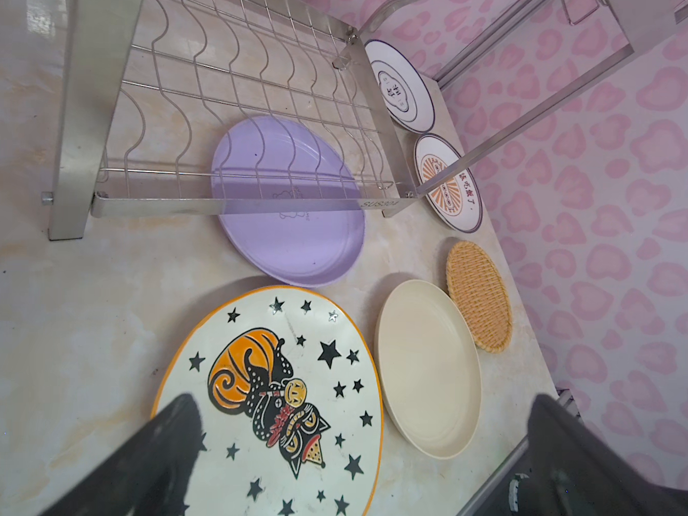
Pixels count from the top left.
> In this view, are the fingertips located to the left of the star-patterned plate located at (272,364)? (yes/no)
no
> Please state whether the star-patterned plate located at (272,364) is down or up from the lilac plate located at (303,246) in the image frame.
down
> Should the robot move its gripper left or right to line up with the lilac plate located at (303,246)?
left
